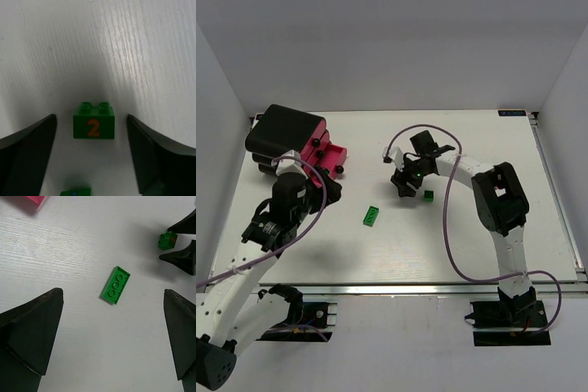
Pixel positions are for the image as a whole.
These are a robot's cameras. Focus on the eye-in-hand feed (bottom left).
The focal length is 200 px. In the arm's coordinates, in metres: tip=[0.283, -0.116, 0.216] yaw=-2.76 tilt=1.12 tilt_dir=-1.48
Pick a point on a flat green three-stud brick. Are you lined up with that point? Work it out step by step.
Flat green three-stud brick: pixel (116, 285)
Going straight down, the gripper lands at: (51, 297)
Error right in the image ~ 0.111 m
Error up in the image ~ 0.024 m
Image right, in the arm's axes = (cos(yaw), sin(yaw)) = (cos(-2.76), sin(-2.76)) = (-0.928, -0.372)
Image up, in the arm's axes = (-sin(yaw), cos(yaw)) = (0.372, -0.928)
Move = error right * image right + error up * image up = 0.111 * (-0.928, -0.372) + 0.024 * (0.372, -0.928) = (-0.094, -0.064) m
Goal = tip + move = (0.283, -0.116) + (-0.094, -0.064) = (0.189, -0.180) m
Distance to move = sqrt((-0.094)**2 + (-0.064)**2) = 0.114 m
Lined up (within 0.02 m)? 0.114 >= 0.02, so no
